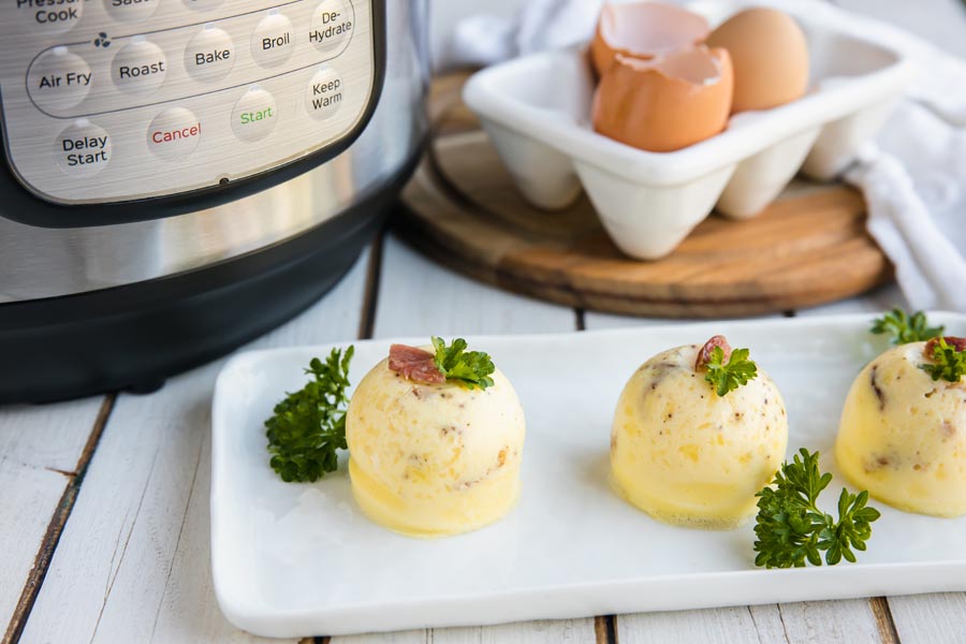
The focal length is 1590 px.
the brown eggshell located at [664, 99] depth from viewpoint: 20.0 inches
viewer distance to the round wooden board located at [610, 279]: 20.7 inches
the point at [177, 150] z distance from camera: 16.5 inches
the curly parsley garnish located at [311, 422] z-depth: 17.6 inches
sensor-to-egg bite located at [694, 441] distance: 16.5 inches
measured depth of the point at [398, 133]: 19.3 inches
